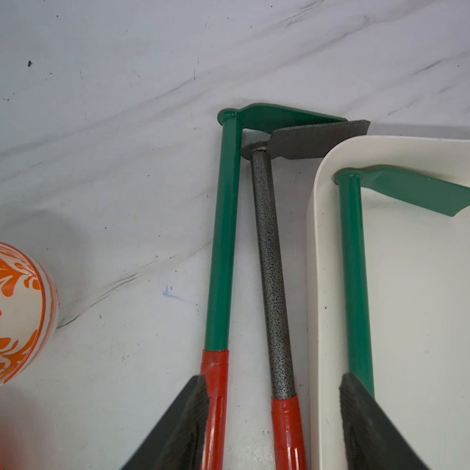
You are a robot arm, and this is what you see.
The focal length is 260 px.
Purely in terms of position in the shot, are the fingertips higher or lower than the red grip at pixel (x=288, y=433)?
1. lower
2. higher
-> 2
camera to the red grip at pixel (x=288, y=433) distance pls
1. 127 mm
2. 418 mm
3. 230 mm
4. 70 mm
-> 3
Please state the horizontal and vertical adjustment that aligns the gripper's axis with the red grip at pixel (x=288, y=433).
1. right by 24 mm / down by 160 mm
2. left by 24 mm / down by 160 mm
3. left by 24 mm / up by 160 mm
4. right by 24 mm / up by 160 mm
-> 1
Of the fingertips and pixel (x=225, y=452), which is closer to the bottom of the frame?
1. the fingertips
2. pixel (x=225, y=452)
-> 2
